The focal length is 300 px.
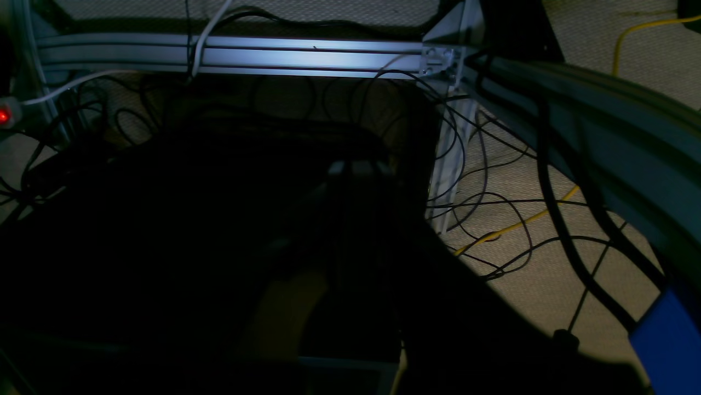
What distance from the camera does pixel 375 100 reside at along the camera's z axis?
0.604m

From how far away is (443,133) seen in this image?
0.572 meters

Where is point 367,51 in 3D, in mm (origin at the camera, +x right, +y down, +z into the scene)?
(19, -256, 511)

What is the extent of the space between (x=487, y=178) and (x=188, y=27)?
0.666 meters

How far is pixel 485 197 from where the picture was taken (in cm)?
70.1

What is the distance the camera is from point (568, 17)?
21.99 inches

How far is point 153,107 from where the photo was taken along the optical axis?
61.7cm

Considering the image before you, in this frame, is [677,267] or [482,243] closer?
[677,267]

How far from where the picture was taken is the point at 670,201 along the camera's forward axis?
161 millimetres

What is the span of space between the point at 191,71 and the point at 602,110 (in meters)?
0.594

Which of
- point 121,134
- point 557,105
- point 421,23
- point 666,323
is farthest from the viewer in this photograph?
point 121,134

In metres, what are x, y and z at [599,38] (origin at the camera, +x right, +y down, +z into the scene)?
(0.477, -0.317, 0.574)

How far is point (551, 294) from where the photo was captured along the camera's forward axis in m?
0.842

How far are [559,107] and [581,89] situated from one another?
18 mm

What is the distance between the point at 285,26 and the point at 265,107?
16.6 centimetres

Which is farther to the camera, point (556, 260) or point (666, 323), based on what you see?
point (556, 260)

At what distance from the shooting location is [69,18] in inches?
20.44
